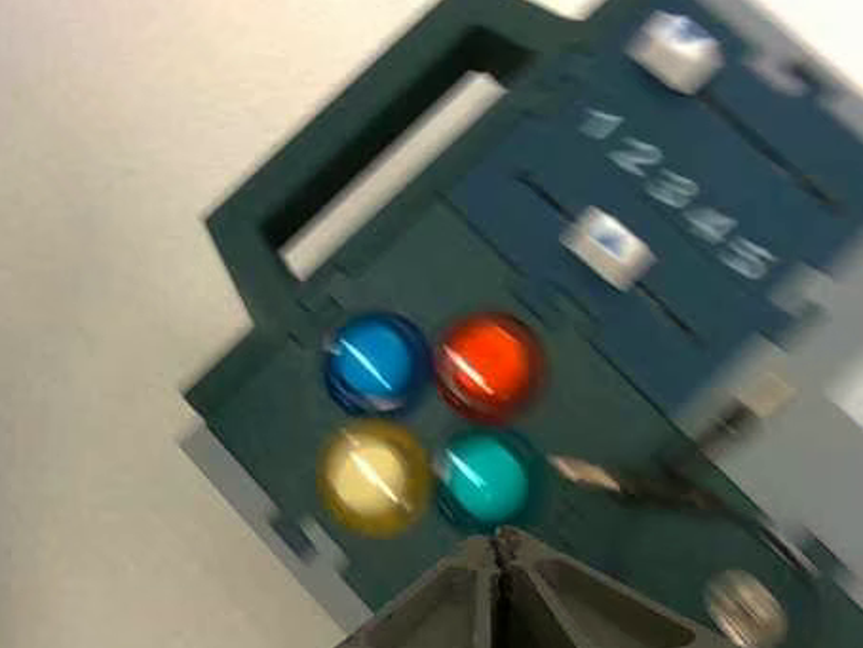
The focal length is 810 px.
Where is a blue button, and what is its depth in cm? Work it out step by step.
Position in the image: (379, 362)
Opposite edges: (326, 364), (430, 364)
Span in the image = 430 − 326 = 104 px
True span ≈ 3.0 cm
Distance = focal length × true span / span in the image = 810 × 3.0 / 104 = 23.4 cm
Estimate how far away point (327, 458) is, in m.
0.234
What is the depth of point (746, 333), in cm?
23.1
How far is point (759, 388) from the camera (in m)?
0.228
